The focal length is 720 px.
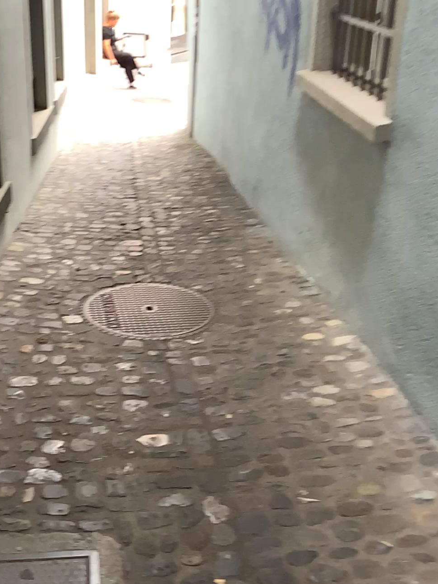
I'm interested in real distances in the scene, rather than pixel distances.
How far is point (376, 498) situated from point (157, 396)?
967 millimetres

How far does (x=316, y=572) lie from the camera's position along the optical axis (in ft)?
6.99

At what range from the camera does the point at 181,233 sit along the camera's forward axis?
4.85 meters

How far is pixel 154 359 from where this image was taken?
3.26 metres

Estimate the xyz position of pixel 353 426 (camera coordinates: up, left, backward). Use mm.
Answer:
(-501, -502, -2788)

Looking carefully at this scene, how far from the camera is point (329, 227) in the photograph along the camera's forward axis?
12.6 ft

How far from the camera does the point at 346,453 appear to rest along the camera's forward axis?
2.64m

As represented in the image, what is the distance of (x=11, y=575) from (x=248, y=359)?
1.53 meters

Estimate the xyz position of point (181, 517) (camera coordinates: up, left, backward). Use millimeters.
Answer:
(-700, 121, -2305)

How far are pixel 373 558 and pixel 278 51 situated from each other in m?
3.45

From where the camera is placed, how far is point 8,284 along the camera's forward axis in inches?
152

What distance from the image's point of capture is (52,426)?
2699 mm

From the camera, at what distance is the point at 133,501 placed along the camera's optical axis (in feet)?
7.74

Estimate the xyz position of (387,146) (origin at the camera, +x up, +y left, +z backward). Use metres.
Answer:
(0.63, -0.72, -3.08)

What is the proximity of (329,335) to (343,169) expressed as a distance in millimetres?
844

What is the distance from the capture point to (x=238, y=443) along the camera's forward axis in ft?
8.83
